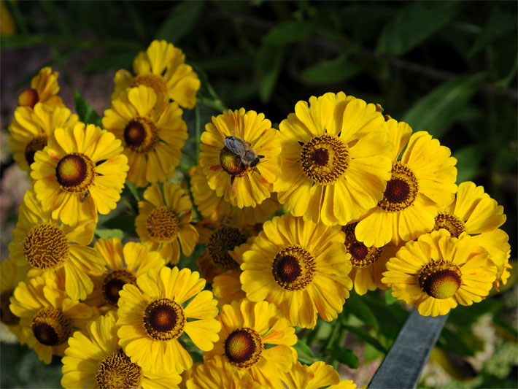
<question>Checking: how far is the small insect at 243,151 from the grey metal stake at 408,352?
a) 11.5 cm
b) 1.3 cm
c) 2.6 cm
d) 5.5 cm</question>
<answer>a)</answer>
<question>I'd like the distance from the camera to the dome-shaped flower center at 325,159.
a) 27.8 cm
b) 58.6 cm
c) 13.2 cm</question>
<answer>a)</answer>
<question>Estimate the distance from the camera to the grey metal stake.
a) 32.0 cm
b) 62.0 cm
c) 16.5 cm
d) 8.5 cm</question>
<answer>a)</answer>
